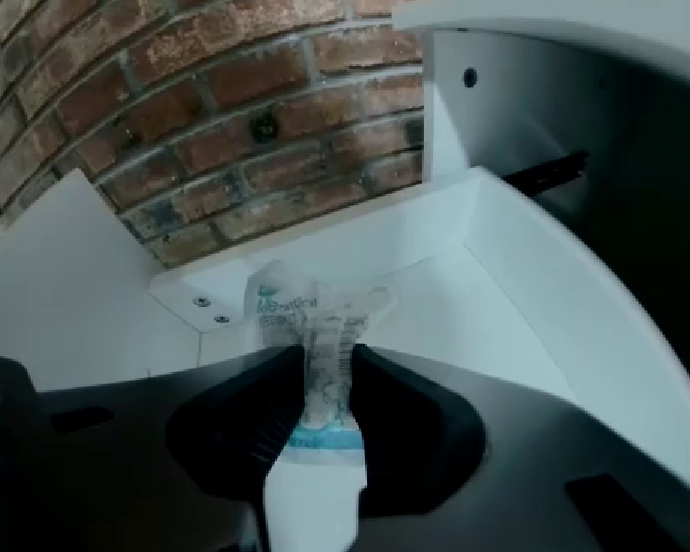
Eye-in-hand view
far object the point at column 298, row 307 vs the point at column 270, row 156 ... The point at column 270, row 156
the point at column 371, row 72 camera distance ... 199 millimetres
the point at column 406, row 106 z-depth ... 242 millimetres
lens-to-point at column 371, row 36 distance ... 166 millimetres
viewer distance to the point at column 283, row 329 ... 117 millimetres
